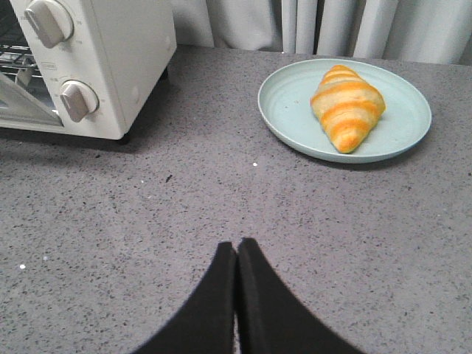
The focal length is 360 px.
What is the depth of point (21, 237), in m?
0.33
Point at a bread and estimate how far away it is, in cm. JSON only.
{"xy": [348, 106], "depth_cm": 40.6}
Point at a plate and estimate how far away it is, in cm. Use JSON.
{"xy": [285, 91], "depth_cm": 49.1}
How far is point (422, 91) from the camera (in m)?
0.50
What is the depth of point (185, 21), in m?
0.58
